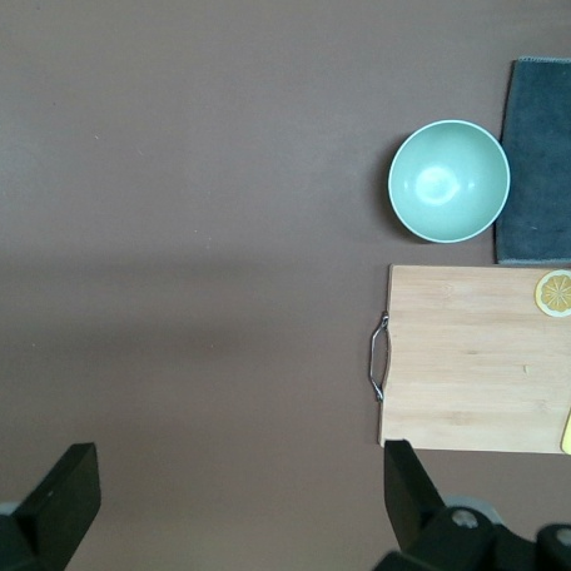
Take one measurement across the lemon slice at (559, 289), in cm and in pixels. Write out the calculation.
Physical span: about 5.7 cm
Edges: (559, 269), (559, 316)
Apparent span = 316 - 269 = 47 px
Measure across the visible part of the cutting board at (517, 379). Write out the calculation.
Physical span: about 23.7 cm
Edges: (515, 451), (521, 268)
Apparent span = sqrt((521 - 515)^2 + (451 - 268)^2) = 183 px
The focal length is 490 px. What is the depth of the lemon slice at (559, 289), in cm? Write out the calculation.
Depth = focal length * physical span / apparent span = 490 * 5.7 / 47 = 59.4 cm
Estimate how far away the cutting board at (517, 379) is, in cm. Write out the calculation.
Depth = focal length * physical span / apparent span = 490 * 23.7 / 183 = 63.5 cm
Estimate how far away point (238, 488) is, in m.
0.64
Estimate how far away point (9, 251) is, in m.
0.60
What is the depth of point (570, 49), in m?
0.55
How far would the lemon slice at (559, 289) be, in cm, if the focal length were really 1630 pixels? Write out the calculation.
Depth = focal length * physical span / apparent span = 1630 * 5.7 / 47 = 197.7 cm
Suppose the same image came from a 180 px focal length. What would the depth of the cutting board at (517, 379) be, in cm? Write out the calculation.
Depth = focal length * physical span / apparent span = 180 * 23.7 / 183 = 23.3 cm
